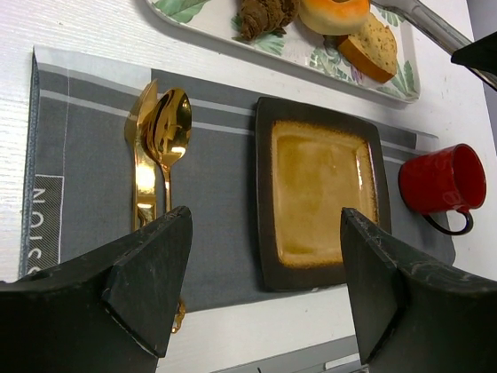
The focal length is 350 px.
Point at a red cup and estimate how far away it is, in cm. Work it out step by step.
Location: (445, 180)
Endpoints: (407, 205), (485, 182)
Size in pixels = √((485 − 407)² + (205 − 182)²) = 81 px
Physical size ≈ 11.1 cm
Distance from the camera = focal length × physical size / size in pixels = 350 × 11.1 / 81 = 48.0 cm
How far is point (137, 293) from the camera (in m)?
0.092
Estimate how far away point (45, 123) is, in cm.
25.4
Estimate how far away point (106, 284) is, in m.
0.076
